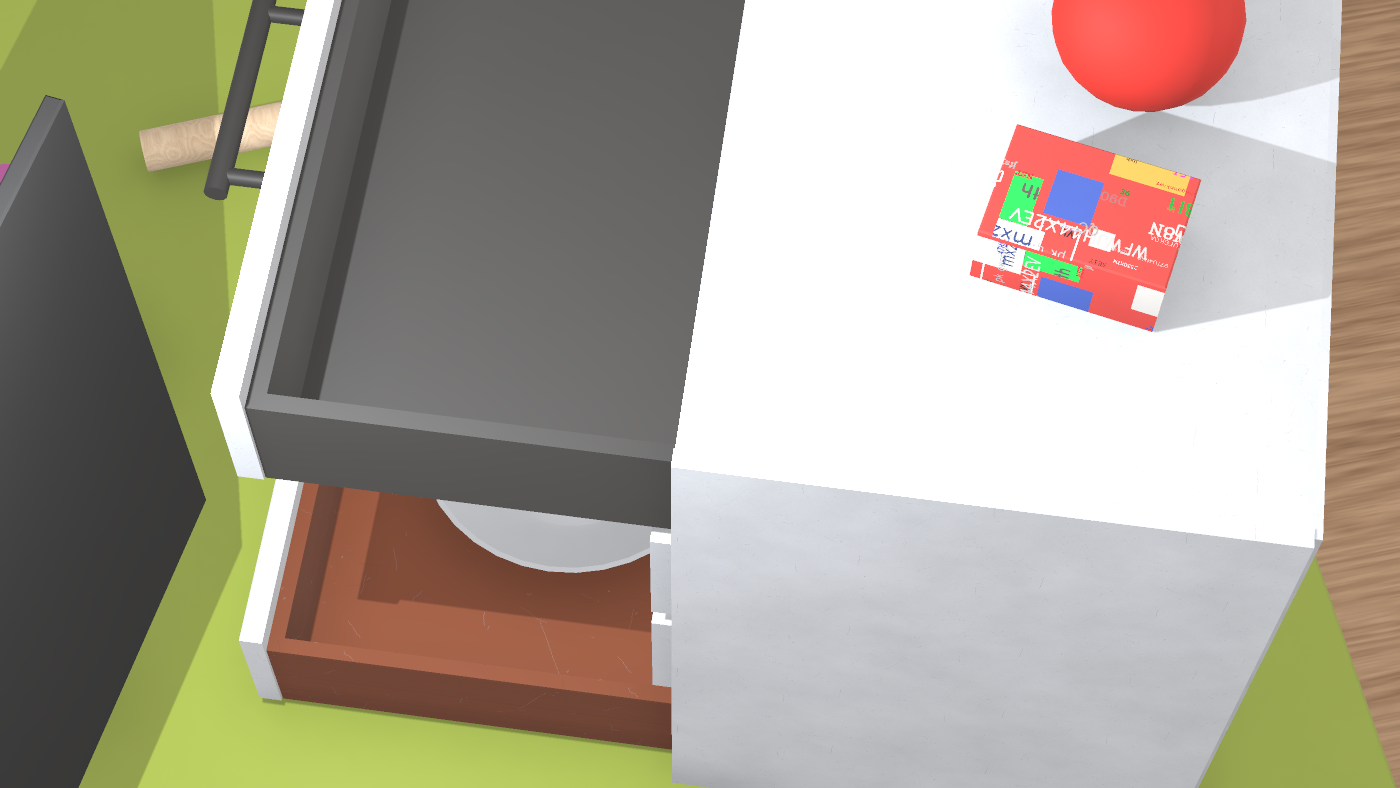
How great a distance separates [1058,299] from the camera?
1162 mm

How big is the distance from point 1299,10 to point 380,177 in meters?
0.43

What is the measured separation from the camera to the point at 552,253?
4.198 feet

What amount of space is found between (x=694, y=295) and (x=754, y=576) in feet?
0.46

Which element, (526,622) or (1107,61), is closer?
(1107,61)

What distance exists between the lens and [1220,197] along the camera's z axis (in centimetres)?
119.0

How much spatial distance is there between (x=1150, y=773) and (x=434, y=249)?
436mm

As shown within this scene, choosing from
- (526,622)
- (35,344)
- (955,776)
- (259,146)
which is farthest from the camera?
(259,146)

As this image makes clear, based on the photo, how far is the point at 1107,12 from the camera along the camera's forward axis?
1.15 m

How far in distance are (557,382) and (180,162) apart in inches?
18.56

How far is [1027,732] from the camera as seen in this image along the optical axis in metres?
1.33

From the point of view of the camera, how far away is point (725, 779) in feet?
4.77

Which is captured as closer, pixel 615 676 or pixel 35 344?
pixel 35 344

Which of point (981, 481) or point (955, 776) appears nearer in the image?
point (981, 481)

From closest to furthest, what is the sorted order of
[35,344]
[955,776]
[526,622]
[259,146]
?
[35,344], [955,776], [526,622], [259,146]

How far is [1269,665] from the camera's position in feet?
4.93

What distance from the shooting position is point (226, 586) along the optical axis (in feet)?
4.99

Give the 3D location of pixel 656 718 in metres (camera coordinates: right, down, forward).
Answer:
(-0.023, 0.168, 1.430)

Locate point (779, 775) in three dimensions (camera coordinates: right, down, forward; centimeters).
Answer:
(4.1, 19.8, 143.7)

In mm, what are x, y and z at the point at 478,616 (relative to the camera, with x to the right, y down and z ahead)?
(-120, 121, 1500)

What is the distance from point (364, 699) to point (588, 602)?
5.23 inches

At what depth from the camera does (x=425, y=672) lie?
4.648 feet

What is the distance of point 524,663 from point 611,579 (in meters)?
0.07
